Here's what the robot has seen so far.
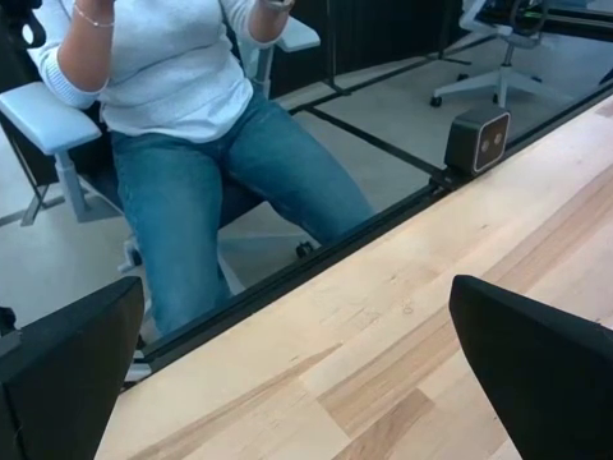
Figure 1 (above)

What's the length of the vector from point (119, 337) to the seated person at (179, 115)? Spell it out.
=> twenty-three inches
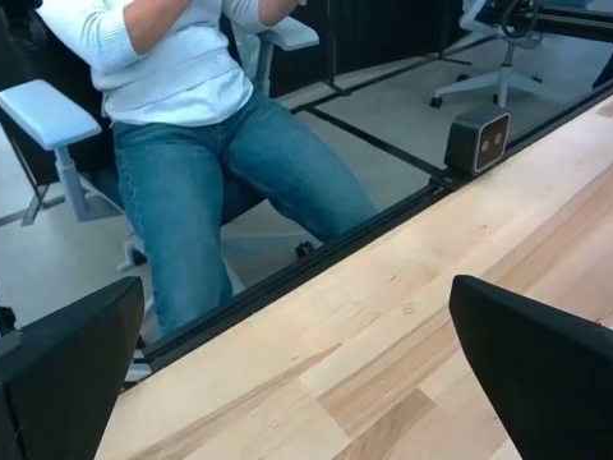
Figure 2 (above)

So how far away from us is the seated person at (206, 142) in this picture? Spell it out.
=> twenty-five inches
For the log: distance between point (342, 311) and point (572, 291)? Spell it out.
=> six inches
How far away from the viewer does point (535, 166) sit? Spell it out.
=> fifteen inches
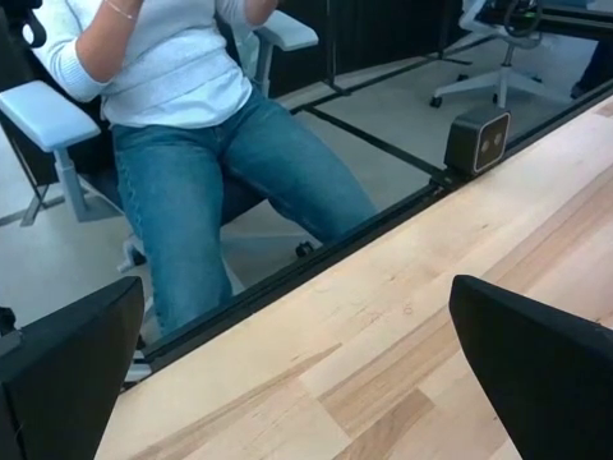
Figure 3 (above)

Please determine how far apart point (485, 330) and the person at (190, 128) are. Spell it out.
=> twenty-four inches
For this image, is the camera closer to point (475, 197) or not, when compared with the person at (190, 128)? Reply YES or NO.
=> YES
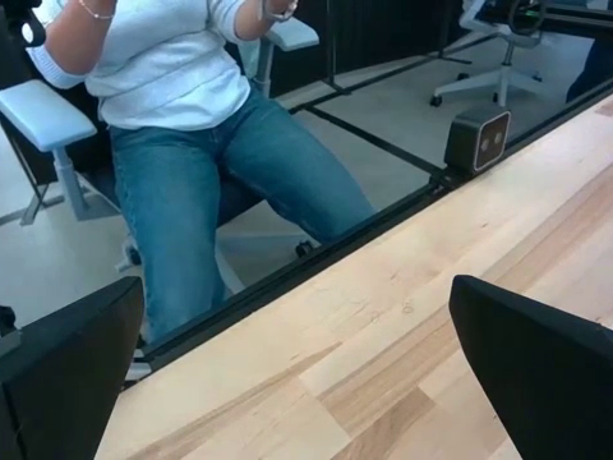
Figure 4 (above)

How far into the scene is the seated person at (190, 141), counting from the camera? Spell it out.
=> twenty-five inches
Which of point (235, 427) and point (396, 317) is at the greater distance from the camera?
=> point (396, 317)
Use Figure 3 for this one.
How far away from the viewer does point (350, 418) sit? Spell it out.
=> nine inches
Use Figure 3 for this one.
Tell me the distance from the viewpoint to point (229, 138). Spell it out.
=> twenty-six inches
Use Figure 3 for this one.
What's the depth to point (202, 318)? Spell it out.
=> eleven inches
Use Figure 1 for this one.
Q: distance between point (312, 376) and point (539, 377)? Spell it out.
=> seven inches
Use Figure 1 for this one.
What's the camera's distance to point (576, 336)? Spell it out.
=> three inches
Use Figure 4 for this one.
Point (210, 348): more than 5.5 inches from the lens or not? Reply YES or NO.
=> YES
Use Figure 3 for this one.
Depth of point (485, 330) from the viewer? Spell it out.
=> four inches
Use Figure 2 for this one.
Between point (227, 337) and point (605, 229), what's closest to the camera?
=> point (227, 337)
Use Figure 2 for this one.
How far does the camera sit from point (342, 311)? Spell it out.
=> eleven inches
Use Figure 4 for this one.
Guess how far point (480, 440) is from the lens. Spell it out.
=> eight inches
